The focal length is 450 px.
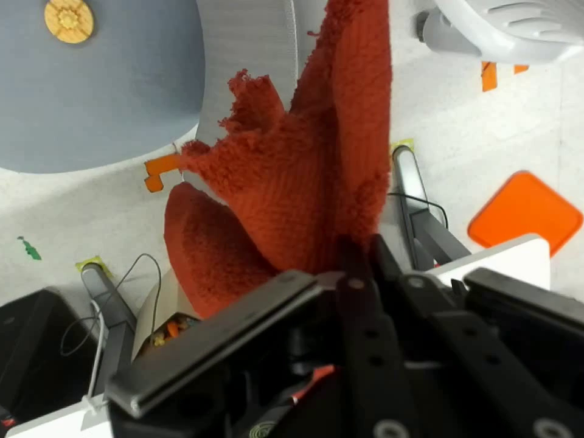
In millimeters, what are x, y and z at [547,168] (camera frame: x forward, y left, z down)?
(1511, -858, -171)

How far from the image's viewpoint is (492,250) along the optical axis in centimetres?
88.1

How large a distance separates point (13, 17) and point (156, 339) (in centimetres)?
94.2

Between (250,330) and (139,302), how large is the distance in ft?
5.052

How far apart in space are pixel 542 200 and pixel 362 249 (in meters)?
1.639

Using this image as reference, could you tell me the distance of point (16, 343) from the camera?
1.227 m

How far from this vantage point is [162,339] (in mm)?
1358

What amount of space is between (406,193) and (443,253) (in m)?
0.240

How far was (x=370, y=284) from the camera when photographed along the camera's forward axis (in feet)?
0.409

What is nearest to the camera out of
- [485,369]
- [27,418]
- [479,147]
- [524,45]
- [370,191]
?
[485,369]

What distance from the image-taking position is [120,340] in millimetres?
1416

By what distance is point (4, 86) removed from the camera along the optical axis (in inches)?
29.53

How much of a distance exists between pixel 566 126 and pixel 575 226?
1.320ft

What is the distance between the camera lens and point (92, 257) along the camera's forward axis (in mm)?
1423

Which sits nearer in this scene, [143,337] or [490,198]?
[143,337]

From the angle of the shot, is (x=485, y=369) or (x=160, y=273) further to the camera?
(x=160, y=273)

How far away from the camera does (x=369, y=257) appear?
15.0 centimetres

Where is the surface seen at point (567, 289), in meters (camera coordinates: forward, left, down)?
(1.789, -1.093, 0.282)

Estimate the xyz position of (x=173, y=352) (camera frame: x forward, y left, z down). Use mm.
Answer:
(96, 26, 29)

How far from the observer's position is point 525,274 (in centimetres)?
89.0

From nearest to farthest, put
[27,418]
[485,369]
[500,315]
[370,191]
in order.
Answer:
[485,369] → [500,315] → [370,191] → [27,418]

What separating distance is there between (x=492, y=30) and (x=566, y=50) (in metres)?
0.108

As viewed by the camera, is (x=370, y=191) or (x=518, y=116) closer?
(x=370, y=191)
